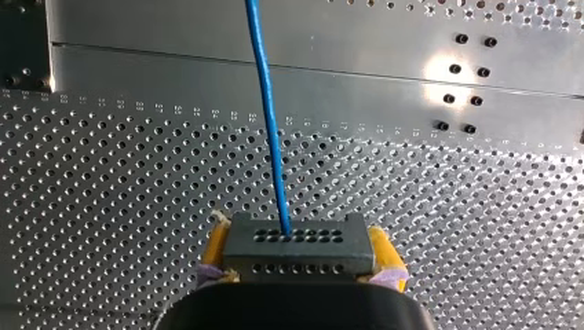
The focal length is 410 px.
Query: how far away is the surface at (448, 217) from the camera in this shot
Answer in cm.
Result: 48.7
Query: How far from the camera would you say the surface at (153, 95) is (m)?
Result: 0.439
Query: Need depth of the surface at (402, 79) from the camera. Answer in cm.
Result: 43.6
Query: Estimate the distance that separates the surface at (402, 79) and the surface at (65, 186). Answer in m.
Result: 0.390
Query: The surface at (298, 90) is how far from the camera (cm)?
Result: 43.9
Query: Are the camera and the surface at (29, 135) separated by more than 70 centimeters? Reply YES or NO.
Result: NO.
